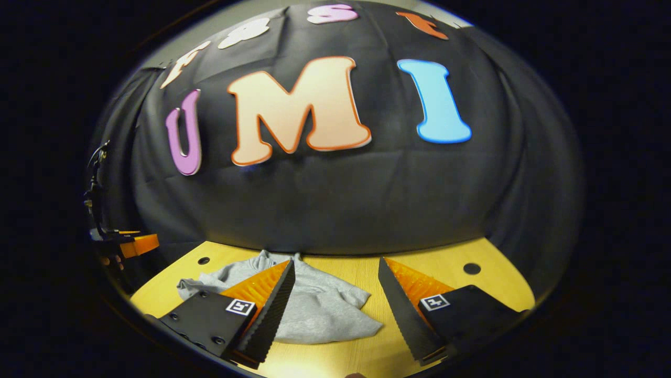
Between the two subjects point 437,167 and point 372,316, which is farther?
point 437,167

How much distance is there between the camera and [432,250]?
0.408 meters

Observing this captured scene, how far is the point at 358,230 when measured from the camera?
1.446 ft

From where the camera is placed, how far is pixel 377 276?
1.166ft

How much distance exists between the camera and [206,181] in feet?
1.416

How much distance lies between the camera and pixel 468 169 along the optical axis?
369 mm

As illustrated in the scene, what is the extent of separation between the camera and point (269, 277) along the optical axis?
0.107 meters

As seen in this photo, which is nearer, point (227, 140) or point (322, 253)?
point (227, 140)

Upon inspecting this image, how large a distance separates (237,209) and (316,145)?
32.3 cm

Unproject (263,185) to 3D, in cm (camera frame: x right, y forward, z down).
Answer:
(-19.6, 42.4, -2.5)

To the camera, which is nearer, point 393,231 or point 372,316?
point 372,316

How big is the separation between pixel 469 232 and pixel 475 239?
43mm

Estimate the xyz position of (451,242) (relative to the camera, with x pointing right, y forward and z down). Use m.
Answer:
(0.369, 0.425, 0.179)

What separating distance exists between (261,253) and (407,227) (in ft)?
1.464

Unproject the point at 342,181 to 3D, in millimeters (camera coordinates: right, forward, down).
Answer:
(15, 410, -33)

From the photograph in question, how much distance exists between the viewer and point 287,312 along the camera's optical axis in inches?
9.46

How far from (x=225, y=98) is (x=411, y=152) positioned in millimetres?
558

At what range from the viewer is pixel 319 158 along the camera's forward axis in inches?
15.69

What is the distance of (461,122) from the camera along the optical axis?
0.340 meters

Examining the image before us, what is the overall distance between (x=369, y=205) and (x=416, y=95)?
361 millimetres

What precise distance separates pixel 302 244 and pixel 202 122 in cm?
55.5
